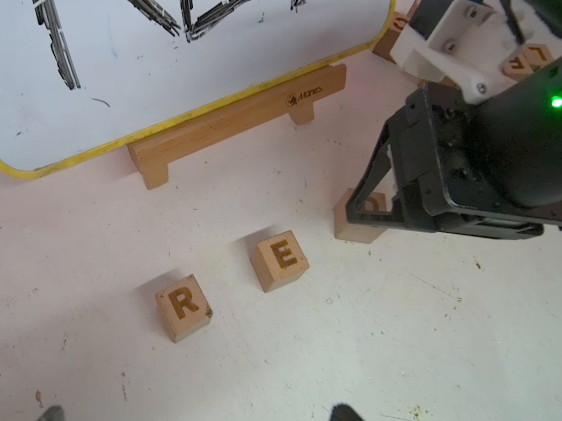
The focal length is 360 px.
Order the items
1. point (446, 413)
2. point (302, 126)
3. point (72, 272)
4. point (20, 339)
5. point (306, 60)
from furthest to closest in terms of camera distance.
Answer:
1. point (302, 126)
2. point (306, 60)
3. point (446, 413)
4. point (72, 272)
5. point (20, 339)

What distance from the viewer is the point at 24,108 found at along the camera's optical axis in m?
0.20

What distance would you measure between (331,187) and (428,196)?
0.13m

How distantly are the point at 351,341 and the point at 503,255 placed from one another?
6.27 inches

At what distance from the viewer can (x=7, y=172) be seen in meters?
0.20

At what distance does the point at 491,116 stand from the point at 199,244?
0.637ft

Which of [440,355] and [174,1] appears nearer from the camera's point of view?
[174,1]

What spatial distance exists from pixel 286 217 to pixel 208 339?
116 mm

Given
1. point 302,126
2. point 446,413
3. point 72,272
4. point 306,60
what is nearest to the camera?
point 72,272

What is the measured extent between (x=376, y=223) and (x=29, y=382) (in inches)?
10.21

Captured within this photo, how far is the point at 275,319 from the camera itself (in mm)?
272

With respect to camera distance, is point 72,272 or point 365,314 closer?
point 72,272

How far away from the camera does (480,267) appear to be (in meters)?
0.34

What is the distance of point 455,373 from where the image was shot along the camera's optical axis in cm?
29.2

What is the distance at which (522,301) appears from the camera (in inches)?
13.20

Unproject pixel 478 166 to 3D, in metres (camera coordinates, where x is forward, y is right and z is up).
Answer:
(0.215, 0.097, 0.020)

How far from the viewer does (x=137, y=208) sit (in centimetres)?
28.1

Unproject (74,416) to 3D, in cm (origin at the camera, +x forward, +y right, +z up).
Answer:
(20.5, -13.3, -12.6)

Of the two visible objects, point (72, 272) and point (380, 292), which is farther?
point (380, 292)

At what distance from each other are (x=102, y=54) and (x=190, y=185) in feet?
0.40

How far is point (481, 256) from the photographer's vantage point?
347mm

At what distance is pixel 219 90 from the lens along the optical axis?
278mm

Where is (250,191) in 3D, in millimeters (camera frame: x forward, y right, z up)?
(316, -29, 15)
